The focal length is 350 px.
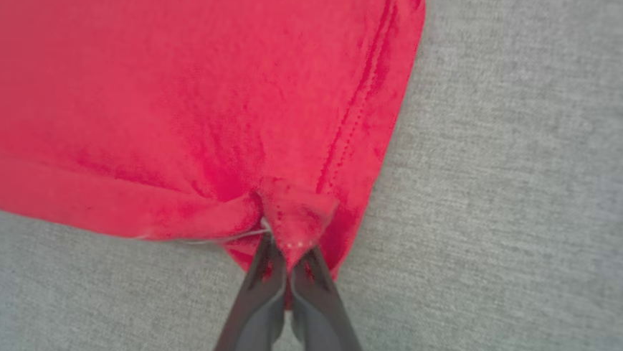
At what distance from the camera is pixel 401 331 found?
0.12 m

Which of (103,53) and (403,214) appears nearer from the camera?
(403,214)

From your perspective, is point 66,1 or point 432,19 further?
point 66,1

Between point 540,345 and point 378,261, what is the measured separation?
0.05 metres

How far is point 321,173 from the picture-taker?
125mm

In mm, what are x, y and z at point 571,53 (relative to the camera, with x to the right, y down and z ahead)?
(87, -41, 129)

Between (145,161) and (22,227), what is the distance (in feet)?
0.26

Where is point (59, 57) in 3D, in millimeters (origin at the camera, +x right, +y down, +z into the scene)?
(-124, -58, 163)

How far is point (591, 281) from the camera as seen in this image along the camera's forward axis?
11.1 centimetres

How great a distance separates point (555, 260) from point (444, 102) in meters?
0.06

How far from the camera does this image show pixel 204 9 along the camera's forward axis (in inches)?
6.03

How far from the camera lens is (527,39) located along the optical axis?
0.13m

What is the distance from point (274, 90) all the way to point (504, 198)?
8.9 cm

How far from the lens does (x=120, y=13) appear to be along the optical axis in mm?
162

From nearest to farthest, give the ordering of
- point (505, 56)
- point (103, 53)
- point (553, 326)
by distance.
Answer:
point (553, 326) < point (505, 56) < point (103, 53)

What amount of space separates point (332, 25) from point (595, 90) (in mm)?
91

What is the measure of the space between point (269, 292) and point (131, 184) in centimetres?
9.2

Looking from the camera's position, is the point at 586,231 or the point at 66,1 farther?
the point at 66,1

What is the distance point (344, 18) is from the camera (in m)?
0.14

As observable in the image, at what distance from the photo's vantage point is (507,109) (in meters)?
0.13

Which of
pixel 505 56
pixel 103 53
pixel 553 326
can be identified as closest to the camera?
pixel 553 326

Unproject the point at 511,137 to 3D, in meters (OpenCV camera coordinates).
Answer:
(0.066, -0.012, 0.124)

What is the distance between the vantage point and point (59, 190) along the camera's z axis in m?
0.14
